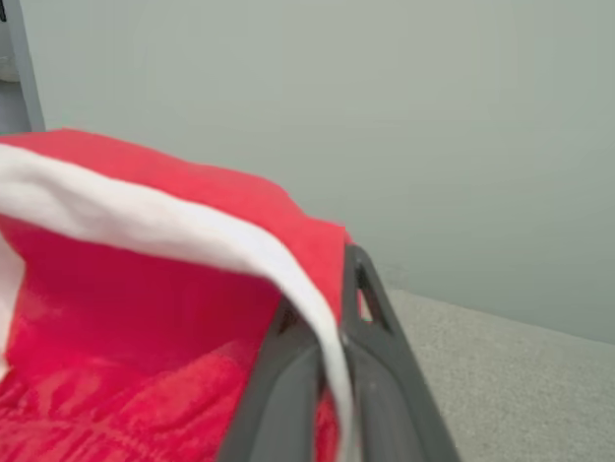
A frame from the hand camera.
Taking depth into account, the point at (106, 38) and the point at (168, 115) are 108 mm apart.
From the viewpoint of this photo, the point at (446, 360) is 282 mm away.
The 3D distance between the point at (410, 309) and the point at (576, 131) comes to 302 mm.
Ranking the point at (588, 278) and the point at (410, 309) by depth, the farther comes out as the point at (588, 278).
Going straight from the point at (263, 69) to the point at (588, 278) covers 459 mm.
From the viewpoint of this photo, the point at (263, 69) is 532 mm away.
The distance from the camera to the point at (168, 115) exceeds that to the point at (576, 131) by 126 mm.
Looking through the camera, the point at (106, 38) is about 567 mm away.
